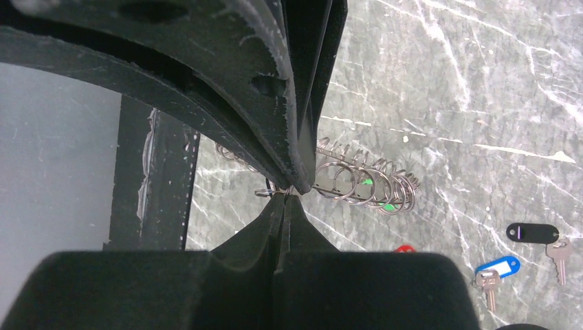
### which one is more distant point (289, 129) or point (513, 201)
Point (513, 201).

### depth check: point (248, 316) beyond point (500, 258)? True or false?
False.

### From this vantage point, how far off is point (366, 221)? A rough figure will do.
37 centimetres.

